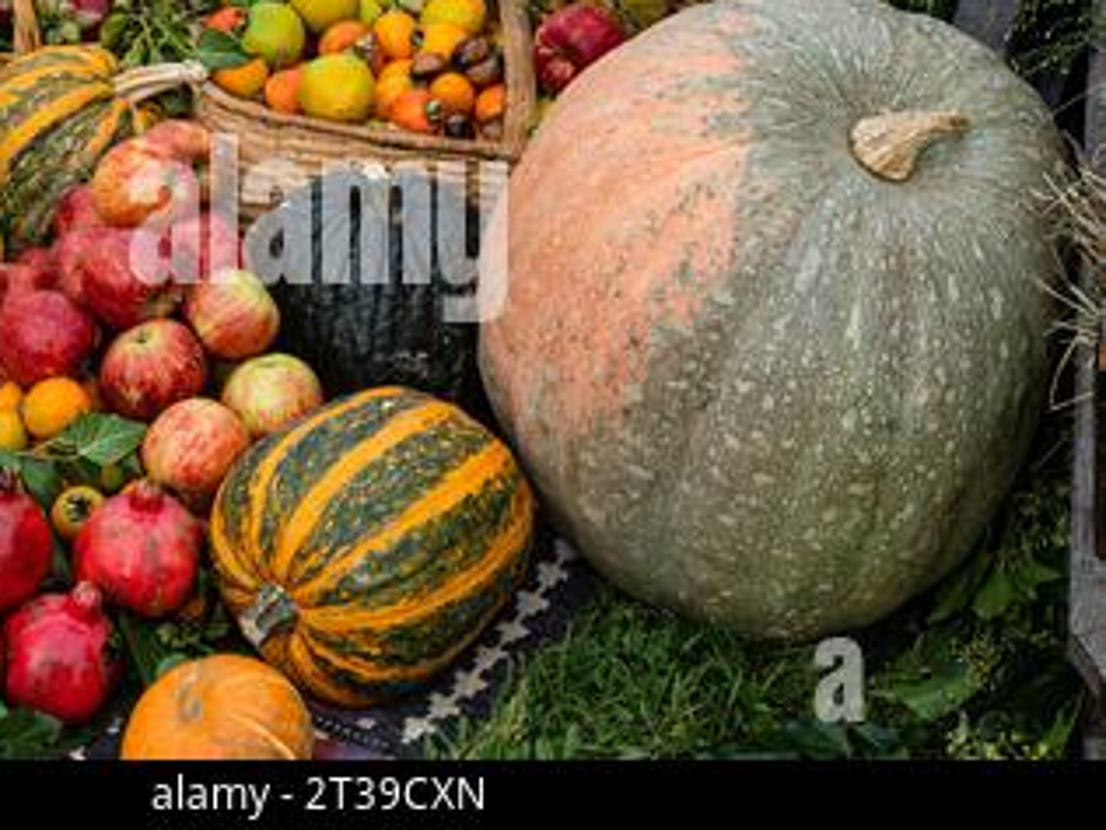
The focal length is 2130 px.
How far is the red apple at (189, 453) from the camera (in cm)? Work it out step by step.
Edges: (220, 401), (162, 487)
Real span ≈ 19.2 cm
Apparent span = √((220 − 162)² + (487 − 401)²) = 104 px
Depth = focal length × real span ÷ apparent span = 2130 × 19.2 ÷ 104 = 393.2 cm
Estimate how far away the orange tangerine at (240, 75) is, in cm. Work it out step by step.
Edges: (212, 77), (269, 77)
Real span ≈ 12.3 cm
Apparent span = 269 − 212 = 57 px
Depth = focal length × real span ÷ apparent span = 2130 × 12.3 ÷ 57 = 459.6 cm
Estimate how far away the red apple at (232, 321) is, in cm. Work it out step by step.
Edges: (184, 315), (280, 315)
Real span ≈ 18.4 cm
Apparent span = 280 − 184 = 96 px
Depth = focal length × real span ÷ apparent span = 2130 × 18.4 ÷ 96 = 408.2 cm
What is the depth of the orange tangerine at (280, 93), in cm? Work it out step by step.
Edges: (284, 68), (284, 113)
Real span ≈ 9.7 cm
Apparent span = 113 − 68 = 45 px
Depth = focal length × real span ÷ apparent span = 2130 × 9.7 ÷ 45 = 459.1 cm
